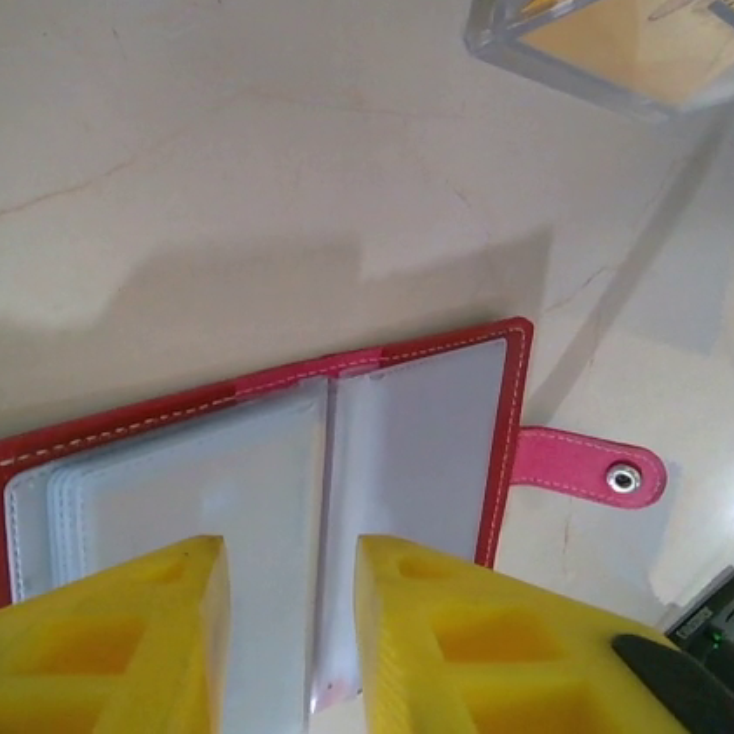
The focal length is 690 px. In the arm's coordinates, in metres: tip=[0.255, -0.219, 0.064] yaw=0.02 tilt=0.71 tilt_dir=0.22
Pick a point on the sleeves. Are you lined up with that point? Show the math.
Sleeves: pixel (192, 480)
Spot straight below the gripper: (153, 464)
Error right in the picture ≈ 0.008 m
Error up in the picture ≈ -0.006 m
Picture right, in the arm's axes = (cos(yaw), sin(yaw)) = (cos(0.02), sin(0.02)) = (1.000, 0.020)
Picture up, in the arm's axes = (-sin(yaw), cos(yaw)) = (-0.020, 1.000)
Move = error right × picture right + error up × picture up = 0.008 × (1.000, 0.020) + (-0.006) × (-0.020, 1.000) = (0.008, -0.006) m
Goal = tip + move = (0.255, -0.219) + (0.008, -0.006) = (0.263, -0.225) m
Distance to move = √(0.008² + (-0.006)²) = 0.010 m
Lined up (within 0.02 m)? 0.010 < 0.02, so yes
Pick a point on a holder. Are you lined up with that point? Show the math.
Holder: pixel (246, 455)
Spot straight below the gripper: (153, 464)
Error right in the picture ≈ 0.020 m
Error up in the picture ≈ -0.005 m
Picture right, in the arm's axes = (cos(yaw), sin(yaw)) = (cos(0.02), sin(0.02)) = (1.000, 0.020)
Picture up, in the arm's axes = (-sin(yaw), cos(yaw)) = (-0.020, 1.000)
Move = error right × picture right + error up × picture up = 0.020 × (1.000, 0.020) + (-0.005) × (-0.020, 1.000) = (0.020, -0.005) m
Goal = tip + move = (0.255, -0.219) + (0.020, -0.005) = (0.275, -0.224) m
Distance to move = √(0.020² + (-0.005)²) = 0.021 m
Lined up (within 0.02 m)? 0.021 ≥ 0.02, so no
